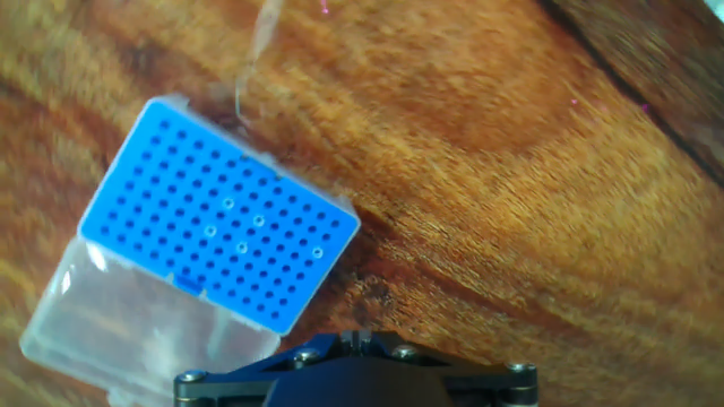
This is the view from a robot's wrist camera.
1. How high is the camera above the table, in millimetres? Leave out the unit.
291
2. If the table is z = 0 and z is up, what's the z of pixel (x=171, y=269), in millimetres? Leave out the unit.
32
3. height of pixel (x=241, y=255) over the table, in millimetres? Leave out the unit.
32
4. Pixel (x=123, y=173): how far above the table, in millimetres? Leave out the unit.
33
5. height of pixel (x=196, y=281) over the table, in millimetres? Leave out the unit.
32
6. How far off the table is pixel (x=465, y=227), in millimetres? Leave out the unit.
0
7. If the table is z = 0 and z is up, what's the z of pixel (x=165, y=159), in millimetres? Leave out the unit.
33
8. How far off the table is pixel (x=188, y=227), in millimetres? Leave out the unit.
32
